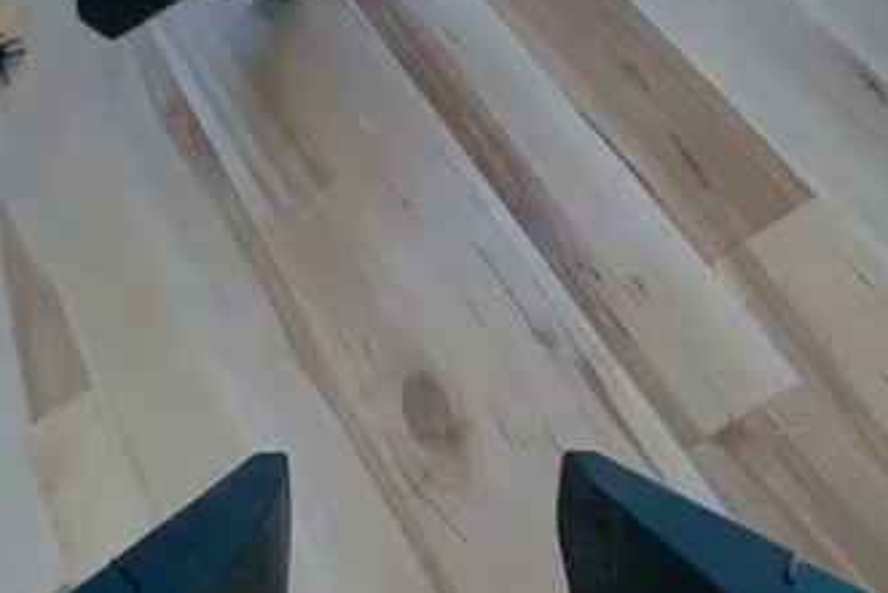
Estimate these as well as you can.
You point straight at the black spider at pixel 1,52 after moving 7.8 in to the left and 1.4 in up.
